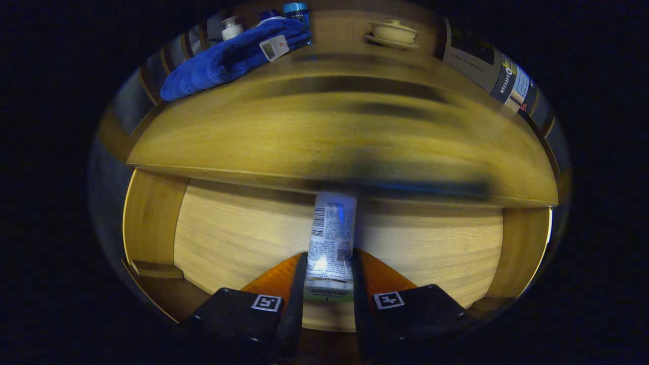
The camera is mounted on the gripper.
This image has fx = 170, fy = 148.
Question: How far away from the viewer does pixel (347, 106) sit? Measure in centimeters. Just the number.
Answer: 11.7

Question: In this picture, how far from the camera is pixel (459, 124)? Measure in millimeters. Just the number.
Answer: 104

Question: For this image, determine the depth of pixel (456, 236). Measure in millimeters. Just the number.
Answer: 134

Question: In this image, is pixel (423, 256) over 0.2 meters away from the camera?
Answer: No.

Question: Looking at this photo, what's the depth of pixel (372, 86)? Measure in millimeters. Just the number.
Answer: 128

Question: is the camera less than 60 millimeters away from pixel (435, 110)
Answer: No.

